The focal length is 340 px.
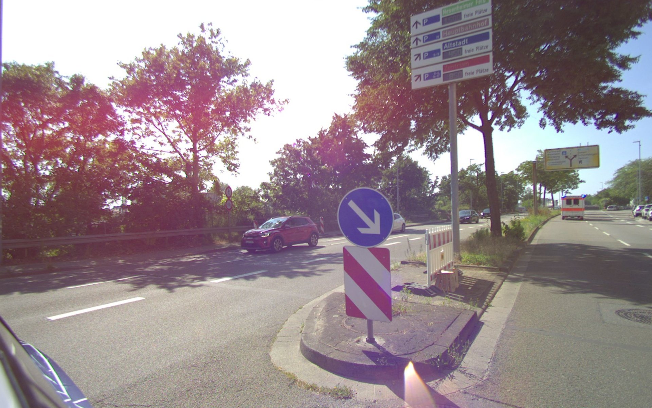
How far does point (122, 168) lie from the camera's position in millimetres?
16798

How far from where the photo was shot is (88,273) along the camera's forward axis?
10.6 meters

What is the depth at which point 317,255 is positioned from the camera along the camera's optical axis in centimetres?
1311

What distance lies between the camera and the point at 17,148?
1286cm

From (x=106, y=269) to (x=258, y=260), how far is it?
5.07 metres

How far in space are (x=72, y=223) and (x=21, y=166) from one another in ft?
9.26

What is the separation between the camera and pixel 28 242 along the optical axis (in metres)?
12.3

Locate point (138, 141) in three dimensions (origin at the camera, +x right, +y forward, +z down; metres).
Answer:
(-11.22, 20.87, -3.68)

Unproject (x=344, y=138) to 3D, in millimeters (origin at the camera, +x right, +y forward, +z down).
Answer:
(2190, 31292, -5799)

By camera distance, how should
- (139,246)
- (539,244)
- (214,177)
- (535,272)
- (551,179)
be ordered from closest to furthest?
(535,272) → (539,244) → (139,246) → (214,177) → (551,179)

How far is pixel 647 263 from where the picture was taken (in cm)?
921

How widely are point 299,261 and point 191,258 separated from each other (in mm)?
5149

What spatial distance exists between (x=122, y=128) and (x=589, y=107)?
17.8 m

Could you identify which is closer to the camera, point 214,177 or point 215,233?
point 215,233

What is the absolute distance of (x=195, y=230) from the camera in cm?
2109

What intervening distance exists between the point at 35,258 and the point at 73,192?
17.4 feet

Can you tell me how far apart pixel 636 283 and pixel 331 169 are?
28.9 metres

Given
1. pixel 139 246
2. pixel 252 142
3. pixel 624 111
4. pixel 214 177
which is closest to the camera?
pixel 624 111

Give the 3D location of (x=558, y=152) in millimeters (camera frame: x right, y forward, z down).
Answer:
(24342, 34733, -5042)

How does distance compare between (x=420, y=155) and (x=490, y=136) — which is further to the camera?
(x=420, y=155)

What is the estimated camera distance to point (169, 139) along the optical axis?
2129 centimetres

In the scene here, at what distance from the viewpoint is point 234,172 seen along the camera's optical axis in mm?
22034

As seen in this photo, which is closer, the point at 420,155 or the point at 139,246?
the point at 139,246
